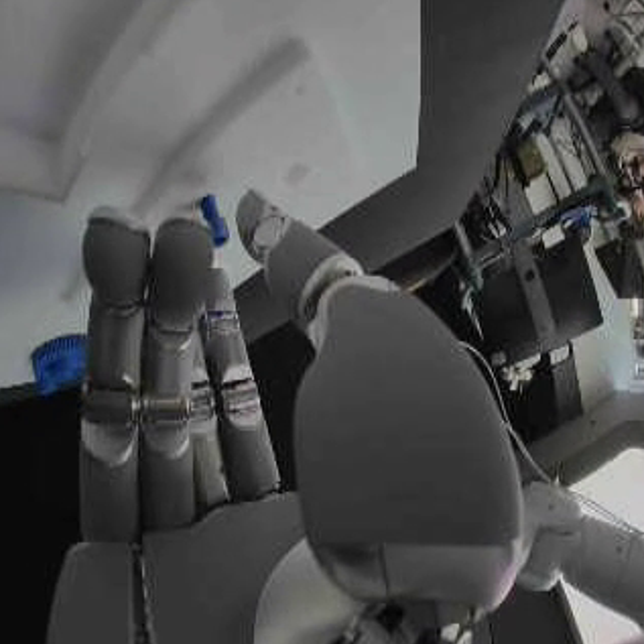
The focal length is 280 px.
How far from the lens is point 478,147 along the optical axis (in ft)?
0.775

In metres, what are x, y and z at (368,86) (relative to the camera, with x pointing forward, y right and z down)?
(0.114, 0.025, -0.091)

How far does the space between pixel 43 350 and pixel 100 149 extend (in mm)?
174

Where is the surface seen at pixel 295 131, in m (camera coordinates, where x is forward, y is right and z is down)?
(0.119, -0.011, -0.074)

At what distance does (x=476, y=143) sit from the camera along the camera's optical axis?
22.8 centimetres

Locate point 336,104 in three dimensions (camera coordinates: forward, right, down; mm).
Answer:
(116, 9, -83)

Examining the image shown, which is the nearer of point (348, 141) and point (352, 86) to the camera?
point (352, 86)

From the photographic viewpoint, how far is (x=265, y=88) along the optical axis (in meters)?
0.090

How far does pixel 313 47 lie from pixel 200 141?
54 millimetres

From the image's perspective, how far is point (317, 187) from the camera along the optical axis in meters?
0.179

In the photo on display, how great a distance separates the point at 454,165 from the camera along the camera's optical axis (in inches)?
10.11

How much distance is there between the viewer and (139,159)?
0.084 m

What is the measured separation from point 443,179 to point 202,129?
27.8 centimetres

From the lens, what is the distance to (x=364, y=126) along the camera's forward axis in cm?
14.2

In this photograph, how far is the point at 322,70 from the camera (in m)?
0.094

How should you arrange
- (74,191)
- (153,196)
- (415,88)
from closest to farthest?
(74,191), (153,196), (415,88)

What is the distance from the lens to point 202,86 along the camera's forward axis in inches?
2.95

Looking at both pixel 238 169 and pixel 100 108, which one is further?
pixel 238 169

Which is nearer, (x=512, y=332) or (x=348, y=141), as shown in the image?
(x=348, y=141)

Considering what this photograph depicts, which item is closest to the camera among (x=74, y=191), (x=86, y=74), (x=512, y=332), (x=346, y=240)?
(x=86, y=74)

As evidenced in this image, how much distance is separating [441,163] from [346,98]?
170 mm

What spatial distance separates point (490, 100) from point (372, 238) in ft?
0.731

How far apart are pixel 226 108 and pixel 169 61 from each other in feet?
0.096
